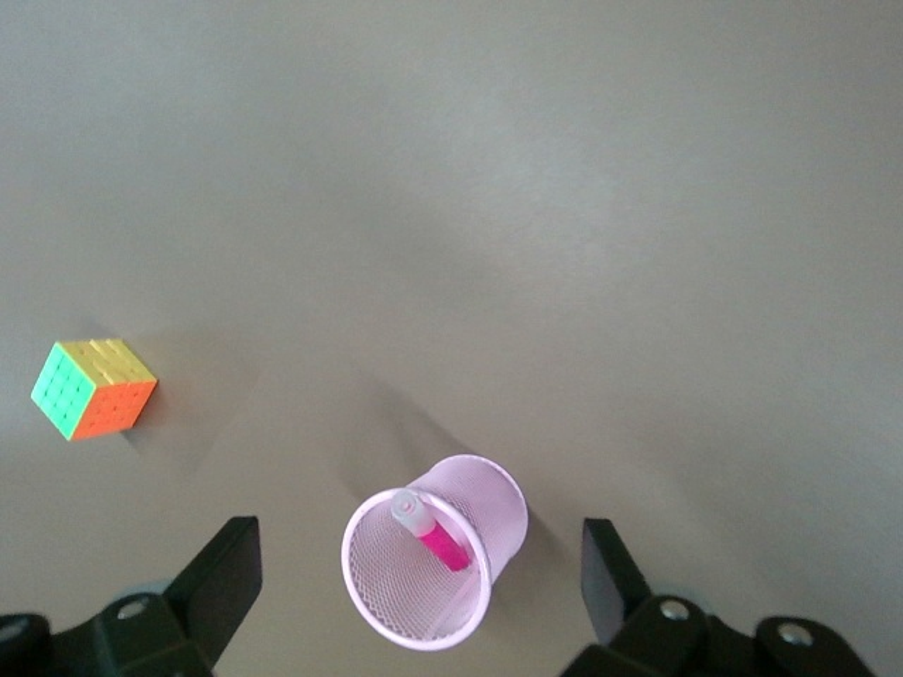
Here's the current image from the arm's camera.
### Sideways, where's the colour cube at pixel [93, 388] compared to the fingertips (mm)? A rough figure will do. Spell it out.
Left two hundred eighty millimetres

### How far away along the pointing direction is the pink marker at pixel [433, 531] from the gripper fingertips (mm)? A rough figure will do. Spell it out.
One hundred forty-four millimetres

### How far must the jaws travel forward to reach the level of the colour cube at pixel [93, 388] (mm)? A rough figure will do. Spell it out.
Two hundred seventy-two millimetres

